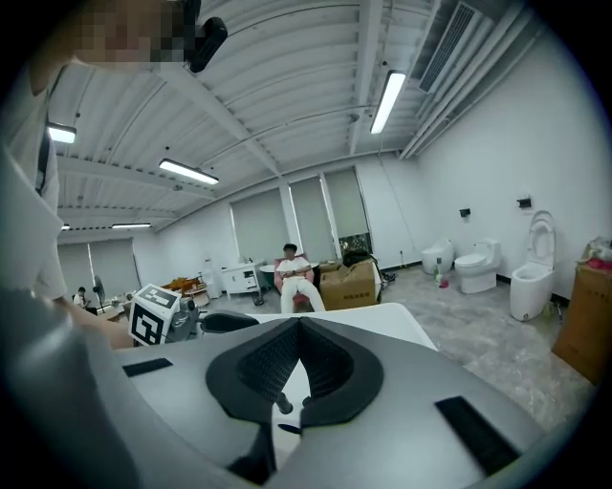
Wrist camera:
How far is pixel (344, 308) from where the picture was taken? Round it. about 1.9 m
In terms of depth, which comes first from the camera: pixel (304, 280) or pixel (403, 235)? pixel (304, 280)
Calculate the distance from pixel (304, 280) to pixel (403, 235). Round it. about 2.4 m
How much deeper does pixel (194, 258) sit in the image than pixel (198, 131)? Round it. about 2.4 m
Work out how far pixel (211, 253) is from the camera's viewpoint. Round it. about 3.7 m
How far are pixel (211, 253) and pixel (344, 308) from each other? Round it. about 3.7 m
